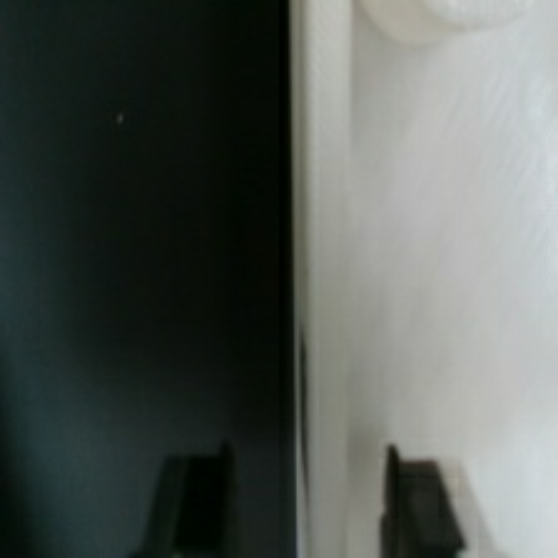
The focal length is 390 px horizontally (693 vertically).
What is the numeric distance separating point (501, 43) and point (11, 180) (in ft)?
0.35

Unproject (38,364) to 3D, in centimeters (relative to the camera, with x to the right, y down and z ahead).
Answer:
(-5.6, 1.2, 9.1)

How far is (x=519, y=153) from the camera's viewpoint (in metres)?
0.09

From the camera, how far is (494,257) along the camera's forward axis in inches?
3.57

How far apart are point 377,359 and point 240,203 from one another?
0.04m

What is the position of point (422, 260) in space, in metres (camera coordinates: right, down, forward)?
(0.032, -0.002, 0.090)

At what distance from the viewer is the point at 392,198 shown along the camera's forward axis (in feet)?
0.29

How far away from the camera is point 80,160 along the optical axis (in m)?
0.09

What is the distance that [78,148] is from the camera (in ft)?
0.28

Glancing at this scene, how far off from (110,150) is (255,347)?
0.04 m

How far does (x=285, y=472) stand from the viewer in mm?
98

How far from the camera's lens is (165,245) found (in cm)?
8.9

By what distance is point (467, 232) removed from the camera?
0.09 metres

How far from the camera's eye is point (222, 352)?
0.09 metres

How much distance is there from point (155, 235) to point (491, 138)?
75 millimetres

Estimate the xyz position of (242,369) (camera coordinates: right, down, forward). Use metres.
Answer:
(-0.010, 0.013, 0.094)

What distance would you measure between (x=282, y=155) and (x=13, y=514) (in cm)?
8.3

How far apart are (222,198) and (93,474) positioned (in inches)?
1.97
